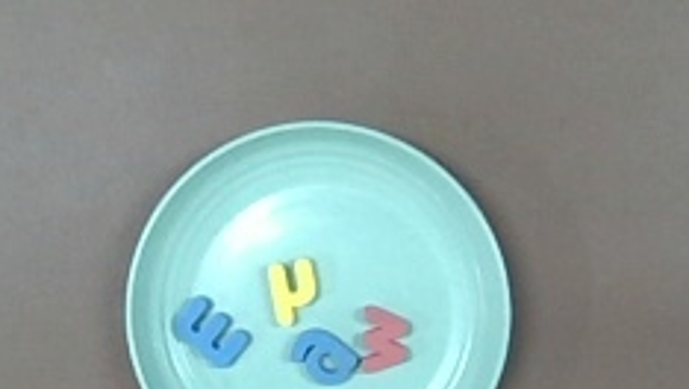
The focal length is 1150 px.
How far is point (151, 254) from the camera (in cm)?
59.9
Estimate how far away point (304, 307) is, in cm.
60.9
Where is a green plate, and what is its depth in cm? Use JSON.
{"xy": [319, 313], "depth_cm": 61.4}
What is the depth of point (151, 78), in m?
0.603
